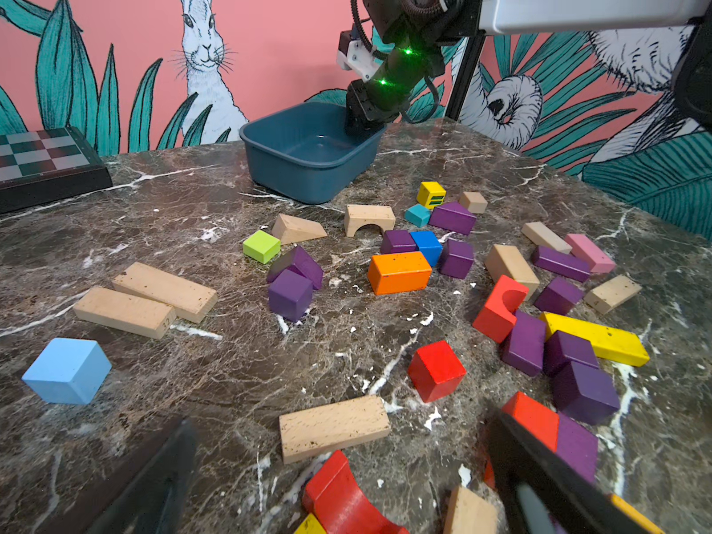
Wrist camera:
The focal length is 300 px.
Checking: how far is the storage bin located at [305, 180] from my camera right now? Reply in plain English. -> Along the camera's viewing axis, the storage bin located at [305, 180] is 15.1 inches out.
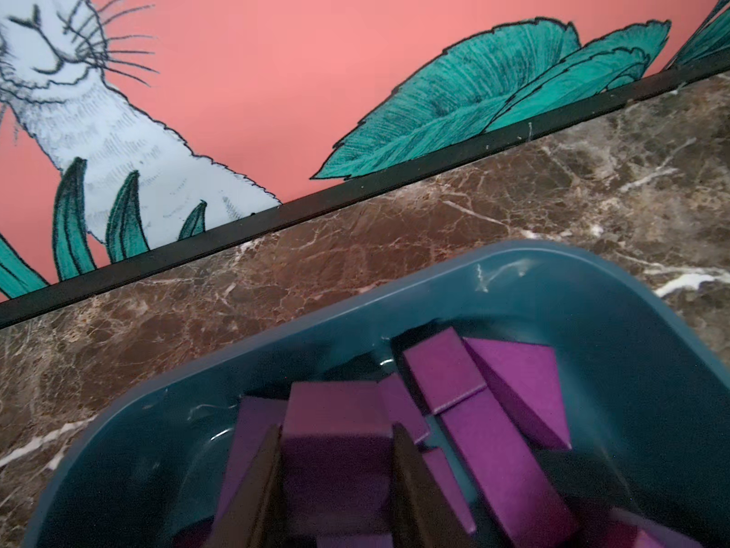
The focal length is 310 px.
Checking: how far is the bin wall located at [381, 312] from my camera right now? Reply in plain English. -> Along the camera's viewing axis, the bin wall located at [381, 312] is 5.4 inches out.
